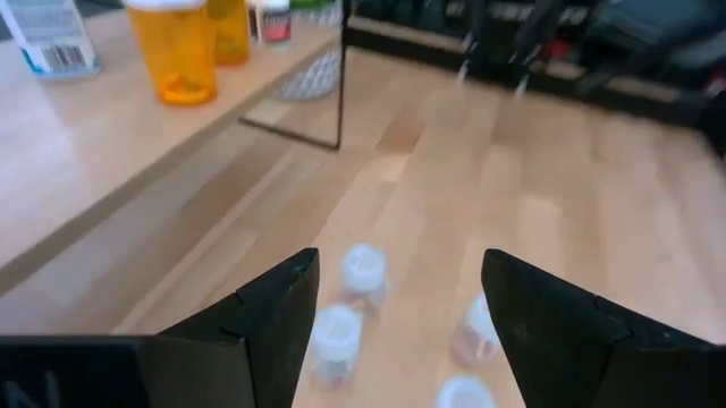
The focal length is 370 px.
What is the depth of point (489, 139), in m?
0.526
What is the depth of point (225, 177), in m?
0.419
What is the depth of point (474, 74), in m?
0.674
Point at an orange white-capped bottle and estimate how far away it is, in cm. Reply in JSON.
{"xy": [170, 22], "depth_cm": 19.9}
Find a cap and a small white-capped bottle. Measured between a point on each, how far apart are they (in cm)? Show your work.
Cap: pixel (364, 262), depth ≈ 26.8 cm
Small white-capped bottle: pixel (338, 321), depth ≈ 23.1 cm
Difference in the image plane ≈ 3.5 cm
Depth difference = 26.8 − 23.1 = 3.7 cm
Straight-line distance = √(difference in the image plane² + depth difference²) = √(3.5² + 3.7²) = 5.1 cm
